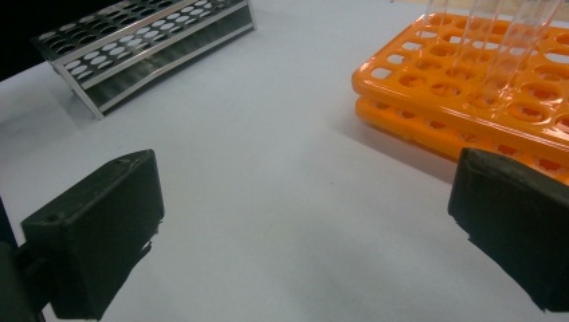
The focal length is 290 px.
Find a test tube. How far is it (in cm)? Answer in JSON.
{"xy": [514, 57], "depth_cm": 15.5}
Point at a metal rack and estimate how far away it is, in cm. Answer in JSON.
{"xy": [112, 50], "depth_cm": 33.1}
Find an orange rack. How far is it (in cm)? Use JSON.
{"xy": [415, 102], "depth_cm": 19.0}
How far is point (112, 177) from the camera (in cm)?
6.9
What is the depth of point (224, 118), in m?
0.285
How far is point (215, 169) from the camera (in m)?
0.240
